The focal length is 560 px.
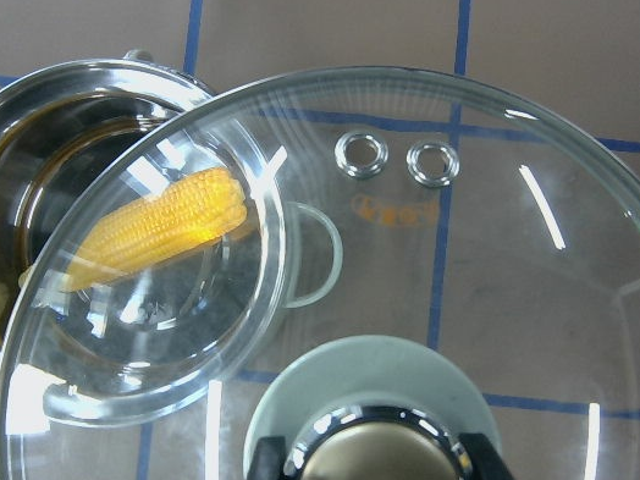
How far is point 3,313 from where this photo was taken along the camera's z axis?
40.5 cm

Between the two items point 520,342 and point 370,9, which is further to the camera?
point 370,9

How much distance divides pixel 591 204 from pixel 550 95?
0.35m

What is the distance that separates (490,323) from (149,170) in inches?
14.04

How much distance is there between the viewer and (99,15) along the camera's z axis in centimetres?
51.6

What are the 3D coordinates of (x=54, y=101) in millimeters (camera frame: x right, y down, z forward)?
(-183, -95, 395)

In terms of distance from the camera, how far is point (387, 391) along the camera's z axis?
14.8 centimetres

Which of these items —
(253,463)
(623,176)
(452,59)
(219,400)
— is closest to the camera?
(253,463)

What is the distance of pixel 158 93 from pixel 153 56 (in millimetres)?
146

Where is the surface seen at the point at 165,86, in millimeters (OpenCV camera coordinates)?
(-104, -103, 385)

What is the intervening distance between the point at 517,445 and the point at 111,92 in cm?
42.1

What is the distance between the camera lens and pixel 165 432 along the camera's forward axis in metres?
0.21

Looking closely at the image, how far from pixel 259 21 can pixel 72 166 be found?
0.21 m

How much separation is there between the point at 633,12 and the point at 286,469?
1.807ft

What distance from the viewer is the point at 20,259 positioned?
43.6 centimetres

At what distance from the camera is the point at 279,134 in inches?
8.05

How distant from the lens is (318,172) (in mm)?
212

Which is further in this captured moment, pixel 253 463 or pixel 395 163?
pixel 395 163

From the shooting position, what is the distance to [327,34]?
51.5 centimetres

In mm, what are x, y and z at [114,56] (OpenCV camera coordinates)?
(-185, -165, 515)

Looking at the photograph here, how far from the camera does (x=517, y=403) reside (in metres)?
0.48

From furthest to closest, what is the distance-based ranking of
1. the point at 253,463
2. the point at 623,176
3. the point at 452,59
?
the point at 452,59, the point at 623,176, the point at 253,463

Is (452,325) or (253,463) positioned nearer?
(253,463)
